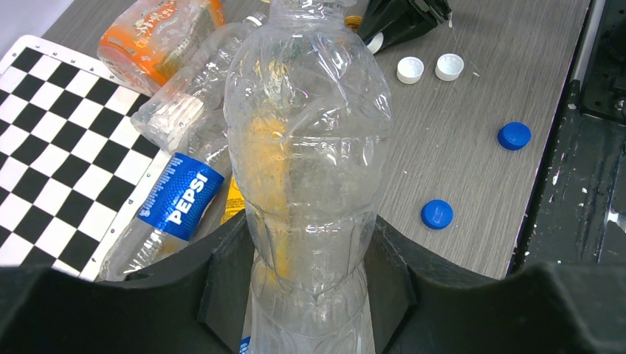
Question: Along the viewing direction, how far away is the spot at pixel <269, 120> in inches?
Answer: 3.6 inches

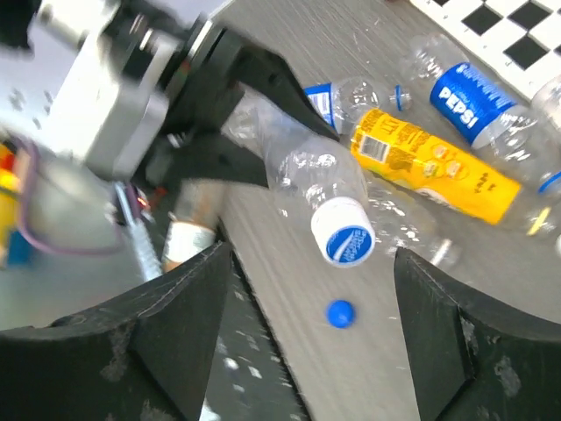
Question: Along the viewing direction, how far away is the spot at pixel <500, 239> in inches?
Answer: 14.4 inches

